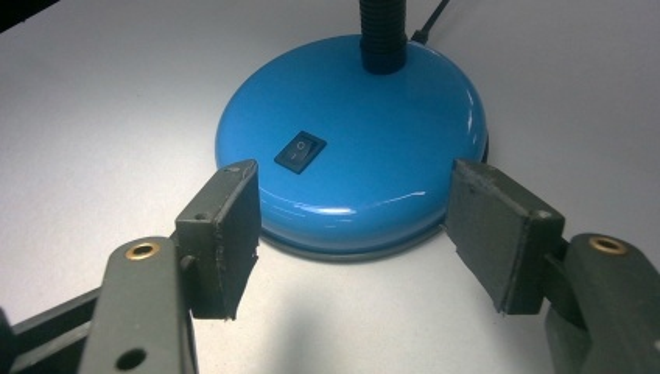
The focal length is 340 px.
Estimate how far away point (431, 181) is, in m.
0.142
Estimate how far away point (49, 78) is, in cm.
27.5
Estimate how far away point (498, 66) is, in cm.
20.6
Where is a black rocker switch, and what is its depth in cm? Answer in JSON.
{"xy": [301, 150], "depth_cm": 15.7}
